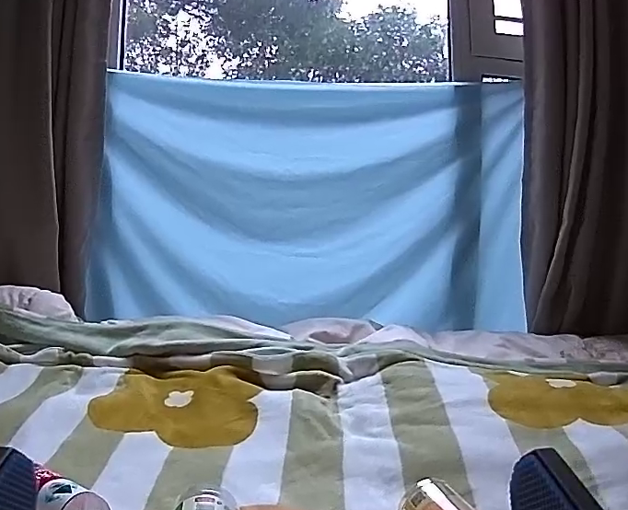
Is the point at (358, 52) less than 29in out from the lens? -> no
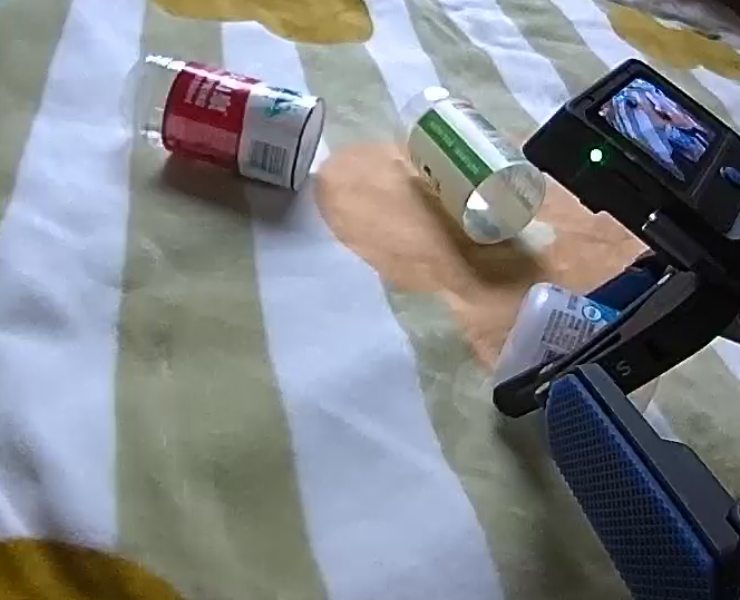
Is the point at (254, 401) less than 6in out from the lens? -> no
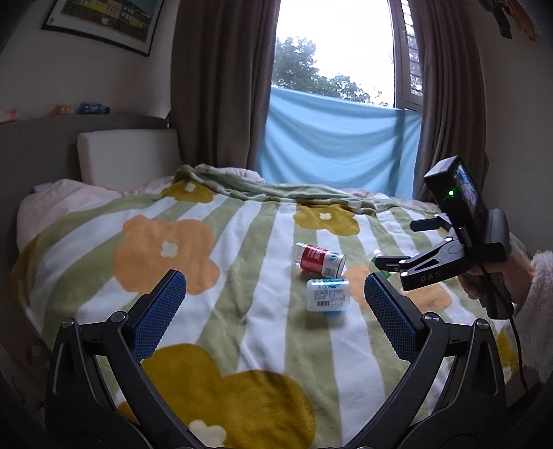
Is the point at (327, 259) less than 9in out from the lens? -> no
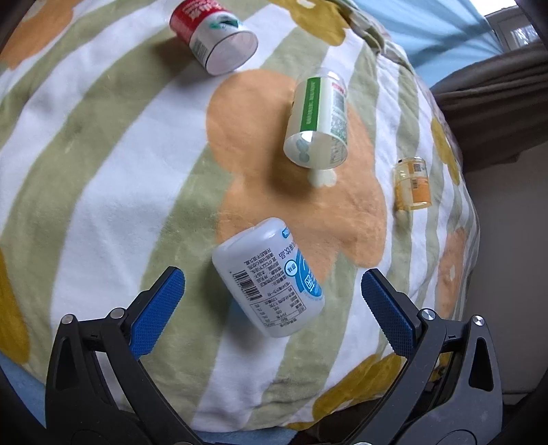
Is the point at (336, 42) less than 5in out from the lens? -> no
